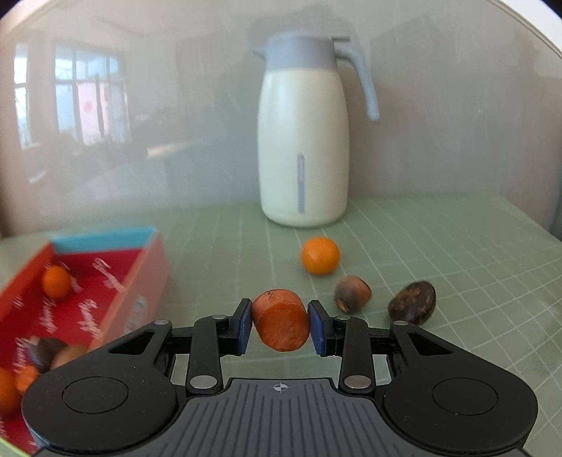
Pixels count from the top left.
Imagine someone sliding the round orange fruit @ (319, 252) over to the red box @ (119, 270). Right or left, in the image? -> left
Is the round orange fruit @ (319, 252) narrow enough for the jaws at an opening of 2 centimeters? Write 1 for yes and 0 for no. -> 0
